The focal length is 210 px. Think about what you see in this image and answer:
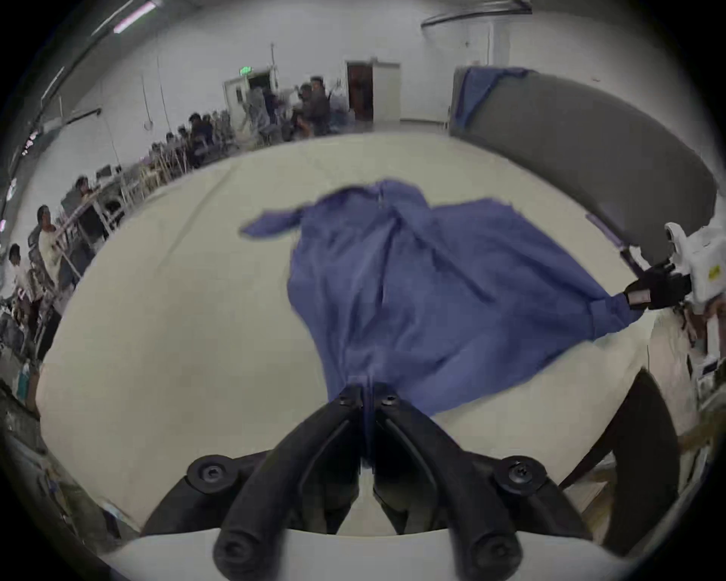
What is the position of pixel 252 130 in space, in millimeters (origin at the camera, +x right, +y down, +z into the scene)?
(-1772, -2550, 2495)

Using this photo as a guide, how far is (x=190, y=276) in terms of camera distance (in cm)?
28.3

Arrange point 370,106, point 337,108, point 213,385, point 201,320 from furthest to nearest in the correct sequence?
point 370,106 → point 337,108 → point 201,320 → point 213,385

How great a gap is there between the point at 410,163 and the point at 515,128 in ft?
2.148

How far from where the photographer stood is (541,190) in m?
0.529

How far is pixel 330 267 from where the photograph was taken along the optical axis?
260mm

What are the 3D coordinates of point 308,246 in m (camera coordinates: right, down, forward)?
(-0.077, -0.063, 0.293)

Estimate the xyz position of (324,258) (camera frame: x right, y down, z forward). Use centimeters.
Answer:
(-5.0, -4.1, 27.0)

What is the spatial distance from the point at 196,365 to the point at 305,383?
13.7 cm

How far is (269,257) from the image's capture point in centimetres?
30.1

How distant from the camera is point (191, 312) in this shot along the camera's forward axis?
237 millimetres

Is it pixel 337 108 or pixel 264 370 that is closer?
pixel 264 370

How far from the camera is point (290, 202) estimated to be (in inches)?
16.19

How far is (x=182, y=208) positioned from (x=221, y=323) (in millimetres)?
538

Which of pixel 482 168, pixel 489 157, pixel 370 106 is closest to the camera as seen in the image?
pixel 482 168

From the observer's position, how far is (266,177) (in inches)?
21.04

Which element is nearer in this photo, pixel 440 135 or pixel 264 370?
pixel 264 370

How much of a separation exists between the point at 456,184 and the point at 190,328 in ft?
2.038

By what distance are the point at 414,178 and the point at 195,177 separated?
938 mm

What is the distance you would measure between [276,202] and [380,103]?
738.1cm

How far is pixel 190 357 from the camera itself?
0.196 metres

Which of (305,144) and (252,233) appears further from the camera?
(305,144)

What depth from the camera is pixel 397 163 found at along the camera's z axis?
565 millimetres
